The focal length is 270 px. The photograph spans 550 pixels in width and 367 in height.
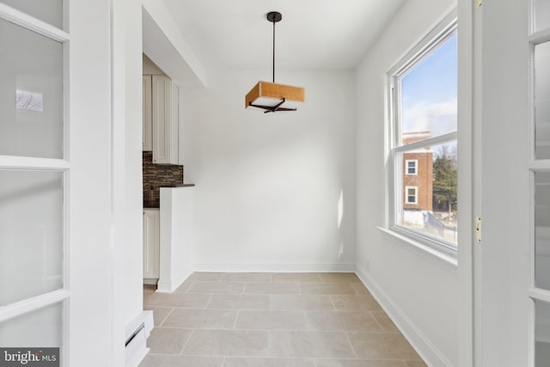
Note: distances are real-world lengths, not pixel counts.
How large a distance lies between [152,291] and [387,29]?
375cm

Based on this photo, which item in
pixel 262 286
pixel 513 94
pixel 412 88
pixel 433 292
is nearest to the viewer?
pixel 513 94

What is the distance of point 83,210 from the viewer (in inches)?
41.1

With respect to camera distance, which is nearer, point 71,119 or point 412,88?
point 71,119

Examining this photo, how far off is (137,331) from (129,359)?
0.16 metres

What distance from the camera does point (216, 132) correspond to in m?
3.84

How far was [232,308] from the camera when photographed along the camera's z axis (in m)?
2.71

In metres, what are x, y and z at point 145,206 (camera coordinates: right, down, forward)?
(-1.75, 0.31, 3.71)

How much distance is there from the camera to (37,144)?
3.19 feet

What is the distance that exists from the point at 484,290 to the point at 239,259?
3244 millimetres

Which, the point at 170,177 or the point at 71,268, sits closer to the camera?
the point at 71,268

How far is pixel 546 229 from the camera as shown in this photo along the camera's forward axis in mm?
782

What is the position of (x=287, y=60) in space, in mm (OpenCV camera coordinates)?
(159, -1564, 3498)

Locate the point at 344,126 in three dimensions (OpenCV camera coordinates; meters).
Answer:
(0.97, -0.79, 3.84)

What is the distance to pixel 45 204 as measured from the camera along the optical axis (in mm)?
996

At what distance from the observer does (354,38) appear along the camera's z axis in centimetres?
295

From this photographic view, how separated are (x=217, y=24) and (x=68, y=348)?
2728 millimetres

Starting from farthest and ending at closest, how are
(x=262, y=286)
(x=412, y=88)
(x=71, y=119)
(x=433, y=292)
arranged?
(x=262, y=286), (x=412, y=88), (x=433, y=292), (x=71, y=119)

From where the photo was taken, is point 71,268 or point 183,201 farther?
point 183,201

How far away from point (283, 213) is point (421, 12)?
8.72 feet

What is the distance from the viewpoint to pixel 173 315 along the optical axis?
2.57m

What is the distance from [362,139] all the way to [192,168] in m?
2.32

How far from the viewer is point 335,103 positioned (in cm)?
383
